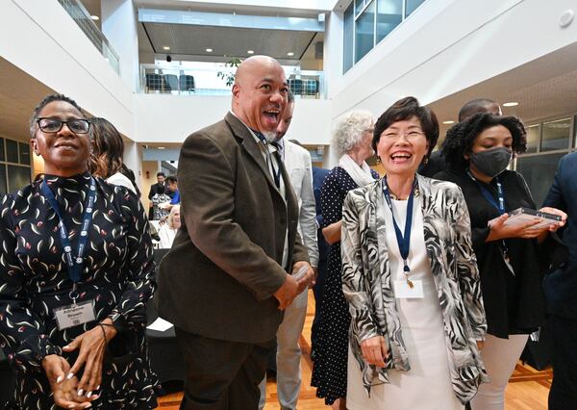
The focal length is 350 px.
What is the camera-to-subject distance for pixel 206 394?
4.18ft

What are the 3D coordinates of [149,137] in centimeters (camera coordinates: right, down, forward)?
(-411, -201, 1046)

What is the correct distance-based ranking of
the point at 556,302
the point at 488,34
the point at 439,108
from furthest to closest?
1. the point at 439,108
2. the point at 488,34
3. the point at 556,302

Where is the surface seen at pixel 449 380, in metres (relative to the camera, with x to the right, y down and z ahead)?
(0.58, 0.63, 1.26)

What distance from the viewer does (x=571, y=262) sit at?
1562mm

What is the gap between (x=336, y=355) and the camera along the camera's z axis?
6.25ft

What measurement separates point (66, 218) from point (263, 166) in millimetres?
688

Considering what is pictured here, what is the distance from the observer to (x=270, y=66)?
52.4 inches

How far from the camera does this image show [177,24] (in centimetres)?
1061

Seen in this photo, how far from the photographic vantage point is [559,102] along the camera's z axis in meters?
5.71

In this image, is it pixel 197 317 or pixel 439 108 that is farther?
pixel 439 108

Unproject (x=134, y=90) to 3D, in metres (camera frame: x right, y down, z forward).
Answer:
(-4.44, -3.28, 10.18)

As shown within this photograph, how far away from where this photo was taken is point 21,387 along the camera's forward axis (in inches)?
45.4

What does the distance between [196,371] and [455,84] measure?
218 inches

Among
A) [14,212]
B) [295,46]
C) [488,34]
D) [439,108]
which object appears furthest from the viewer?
[295,46]

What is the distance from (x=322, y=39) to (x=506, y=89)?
28.2 ft

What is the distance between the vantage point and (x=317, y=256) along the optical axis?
6.98 feet

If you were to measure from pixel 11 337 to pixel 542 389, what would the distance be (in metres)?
3.20

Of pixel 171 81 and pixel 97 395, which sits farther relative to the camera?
pixel 171 81

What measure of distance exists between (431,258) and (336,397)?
1.10 m

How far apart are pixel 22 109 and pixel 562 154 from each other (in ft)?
32.2

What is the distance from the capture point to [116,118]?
8555mm

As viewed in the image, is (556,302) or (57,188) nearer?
(57,188)
